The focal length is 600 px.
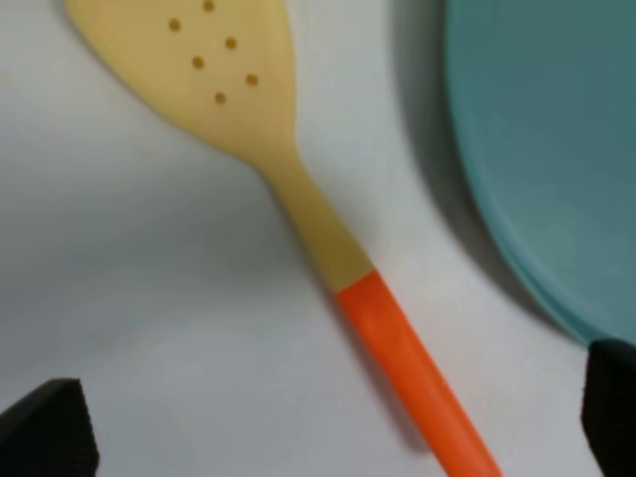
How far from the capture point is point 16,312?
16.3cm

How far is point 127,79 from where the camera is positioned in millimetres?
155

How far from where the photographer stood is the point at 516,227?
0.179 meters

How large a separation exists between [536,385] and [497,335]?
2.2 cm

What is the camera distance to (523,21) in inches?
6.57

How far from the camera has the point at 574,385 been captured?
0.638ft

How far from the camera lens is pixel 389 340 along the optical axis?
0.563 ft

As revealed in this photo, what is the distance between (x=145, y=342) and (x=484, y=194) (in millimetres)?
106

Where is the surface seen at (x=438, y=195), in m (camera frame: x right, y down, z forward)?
(0.036, -0.012, 0.178)

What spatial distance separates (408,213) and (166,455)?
0.100m

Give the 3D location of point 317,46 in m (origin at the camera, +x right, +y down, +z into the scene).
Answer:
(0.000, -0.050, 0.161)

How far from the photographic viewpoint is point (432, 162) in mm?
176

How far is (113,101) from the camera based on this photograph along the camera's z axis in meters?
0.159

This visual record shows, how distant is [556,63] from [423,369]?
95 millimetres

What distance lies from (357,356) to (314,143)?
0.066m

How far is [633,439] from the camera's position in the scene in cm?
10.4

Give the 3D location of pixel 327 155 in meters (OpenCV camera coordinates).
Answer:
(0.003, -0.022, 0.169)

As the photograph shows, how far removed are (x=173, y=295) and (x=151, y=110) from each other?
0.051 metres
